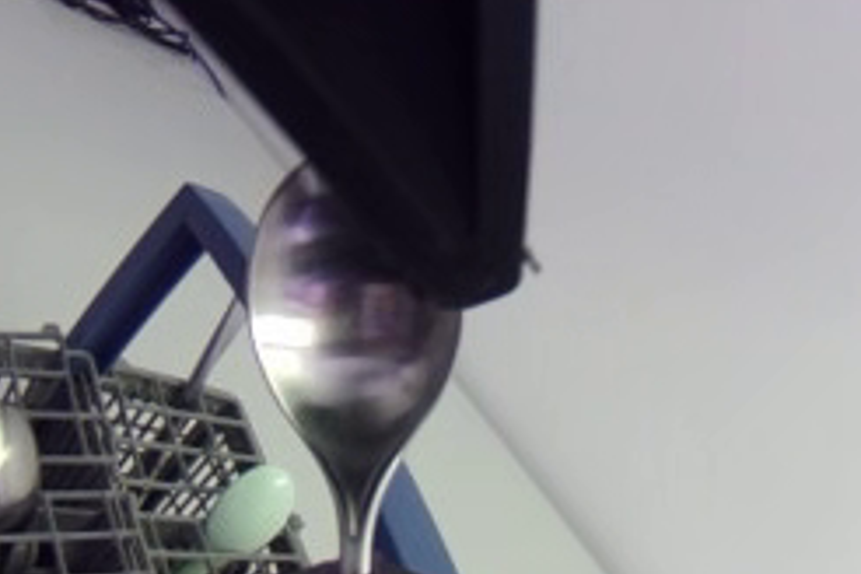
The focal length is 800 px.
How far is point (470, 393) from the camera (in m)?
0.814
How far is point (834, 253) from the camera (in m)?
0.611
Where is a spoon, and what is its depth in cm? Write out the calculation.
Pixel: (351, 337)
Endpoints: (276, 394), (459, 324)
Size in pixels = √((459 - 276)² + (394 - 324)²) = 196 px
Physical size ≈ 2.7 cm
Distance from the camera = focal length · physical size / size in pixels = 800 · 2.7 / 196 = 11.0 cm
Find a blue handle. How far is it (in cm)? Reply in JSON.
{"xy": [197, 229], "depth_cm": 23.0}
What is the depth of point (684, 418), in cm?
69.6
